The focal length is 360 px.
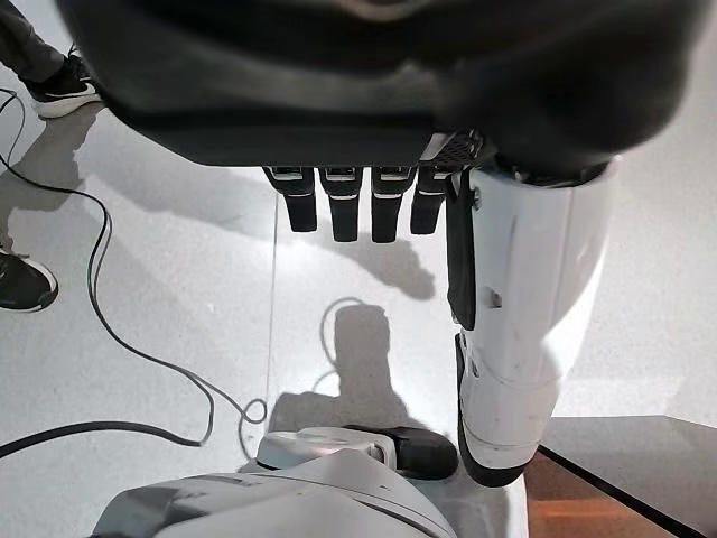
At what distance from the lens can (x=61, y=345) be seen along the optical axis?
0.598 metres

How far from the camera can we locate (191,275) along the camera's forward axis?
645 mm

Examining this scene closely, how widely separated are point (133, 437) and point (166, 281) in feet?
0.815

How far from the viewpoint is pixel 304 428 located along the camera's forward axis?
554mm

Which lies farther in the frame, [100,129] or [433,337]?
[100,129]

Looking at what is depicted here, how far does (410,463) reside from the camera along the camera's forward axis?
1.684ft

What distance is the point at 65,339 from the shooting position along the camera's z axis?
602 millimetres

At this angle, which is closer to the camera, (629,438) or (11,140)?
(629,438)

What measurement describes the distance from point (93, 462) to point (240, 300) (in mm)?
309

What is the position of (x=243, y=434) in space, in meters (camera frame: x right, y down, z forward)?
(-0.190, 0.256, 0.549)

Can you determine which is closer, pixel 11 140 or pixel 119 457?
pixel 119 457

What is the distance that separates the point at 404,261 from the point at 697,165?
25.11 inches

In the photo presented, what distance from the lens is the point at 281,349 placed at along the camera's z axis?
0.597 metres

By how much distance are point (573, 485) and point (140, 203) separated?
87.1 centimetres

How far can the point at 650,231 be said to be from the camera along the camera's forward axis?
0.681 metres

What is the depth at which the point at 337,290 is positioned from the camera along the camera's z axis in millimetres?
636

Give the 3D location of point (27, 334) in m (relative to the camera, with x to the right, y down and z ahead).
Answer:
(-0.574, 0.117, 0.605)

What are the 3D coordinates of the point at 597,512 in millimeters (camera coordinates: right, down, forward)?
(322, 350, 512)

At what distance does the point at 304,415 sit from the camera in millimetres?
560

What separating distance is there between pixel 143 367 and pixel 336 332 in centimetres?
31.3

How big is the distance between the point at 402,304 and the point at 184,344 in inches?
14.53
